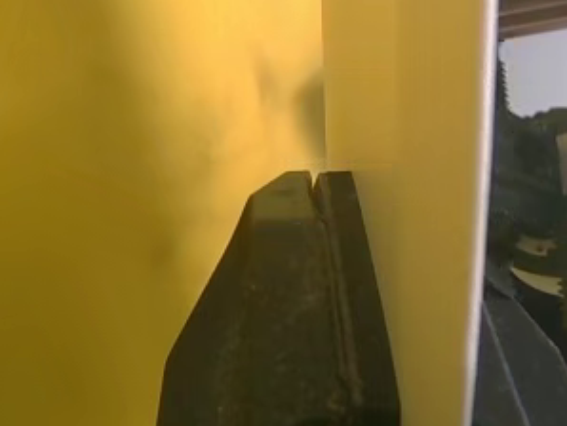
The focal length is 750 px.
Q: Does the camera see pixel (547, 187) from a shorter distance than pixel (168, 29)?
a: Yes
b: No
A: b
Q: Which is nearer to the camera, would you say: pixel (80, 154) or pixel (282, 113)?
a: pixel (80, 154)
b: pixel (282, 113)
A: a
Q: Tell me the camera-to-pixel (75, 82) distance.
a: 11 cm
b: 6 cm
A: a
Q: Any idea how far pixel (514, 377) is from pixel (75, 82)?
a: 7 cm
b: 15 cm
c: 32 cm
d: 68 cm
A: a
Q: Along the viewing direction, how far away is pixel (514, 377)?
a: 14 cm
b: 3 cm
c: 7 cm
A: c
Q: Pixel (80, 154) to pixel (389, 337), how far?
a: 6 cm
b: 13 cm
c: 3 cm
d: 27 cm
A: a
